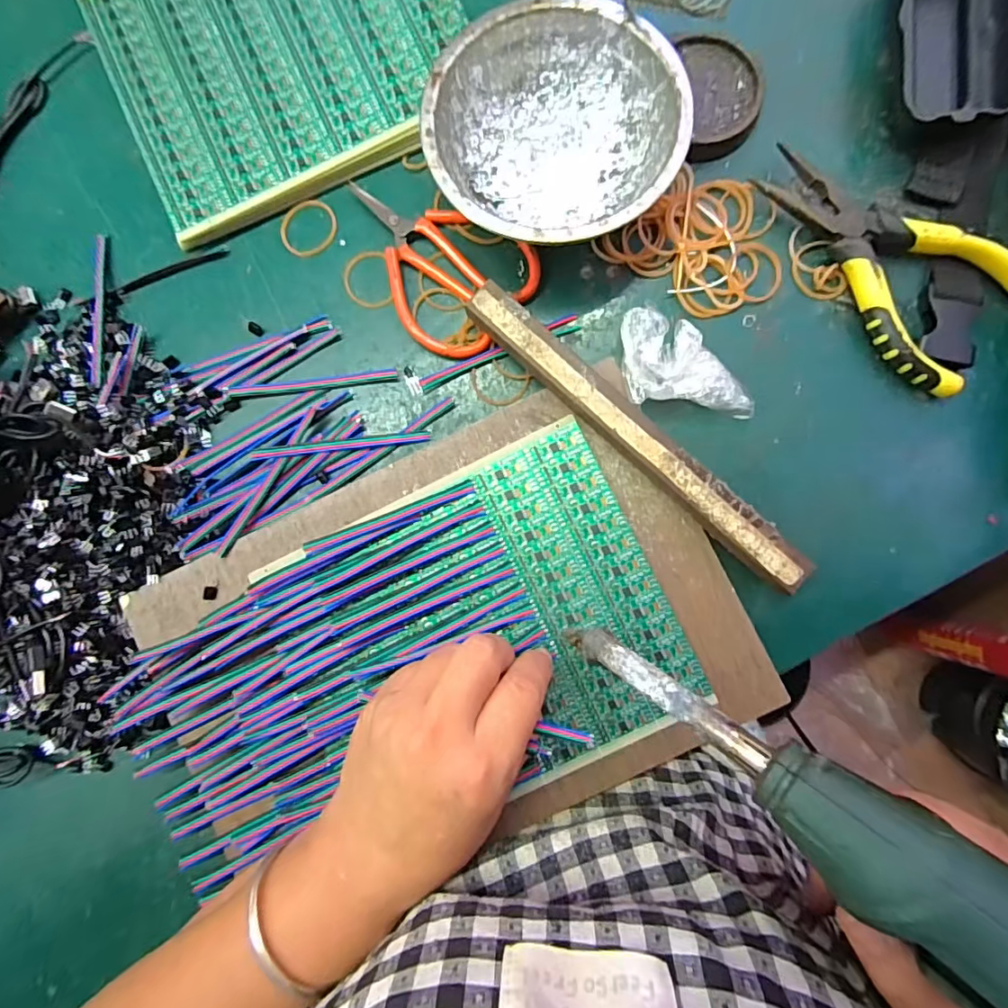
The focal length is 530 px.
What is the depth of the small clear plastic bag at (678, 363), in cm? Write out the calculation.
Edges: (631, 398), (751, 399)
Actual span ~ 6.2 cm
Span in the image = sqrt((751 - 631)**2 + (399 - 398)**2) = 120 px
Distance from the camera = focal length * actual span / span in the image = 530 * 6.2 / 120 = 27.4 cm
